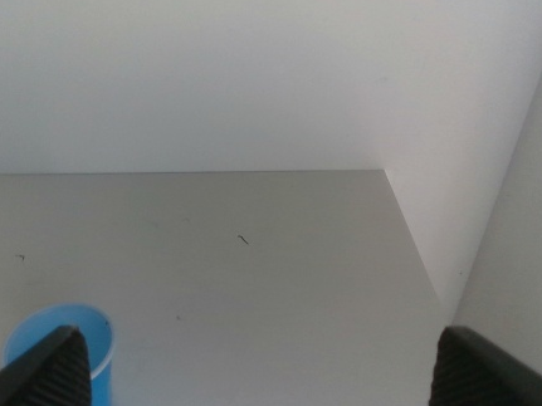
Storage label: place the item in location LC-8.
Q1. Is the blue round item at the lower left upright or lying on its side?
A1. Upright

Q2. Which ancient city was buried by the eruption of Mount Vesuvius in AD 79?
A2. Pompeii was buried by the eruption of Mount Vesuvius in AD 79.

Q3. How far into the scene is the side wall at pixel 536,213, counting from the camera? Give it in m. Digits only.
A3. 0.652

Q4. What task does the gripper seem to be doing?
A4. It seems to be approaching a blue cup, perhaps to pick it up.

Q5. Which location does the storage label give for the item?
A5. Location LC-8

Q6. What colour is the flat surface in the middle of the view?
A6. Grey

